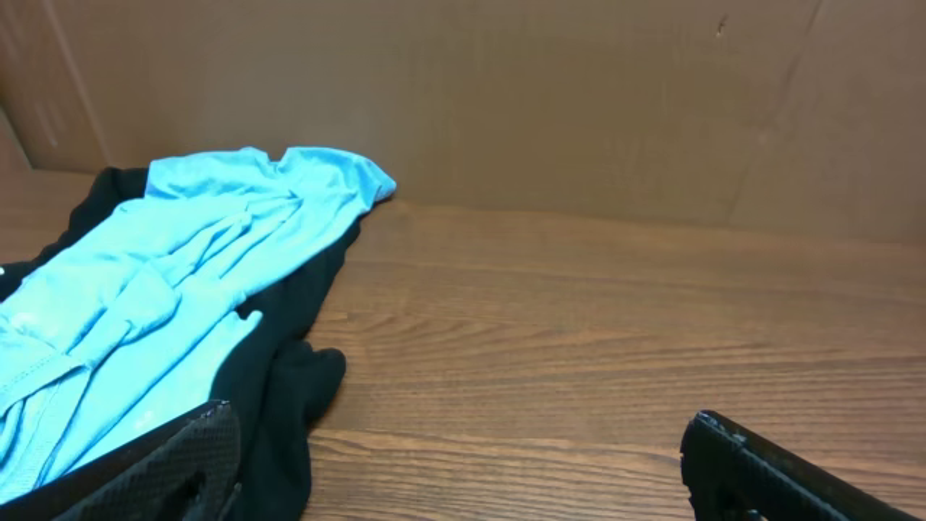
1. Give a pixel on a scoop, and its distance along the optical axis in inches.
This photo doesn't show any scoop.
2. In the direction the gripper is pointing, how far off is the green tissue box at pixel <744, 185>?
I can't find the green tissue box in this picture.
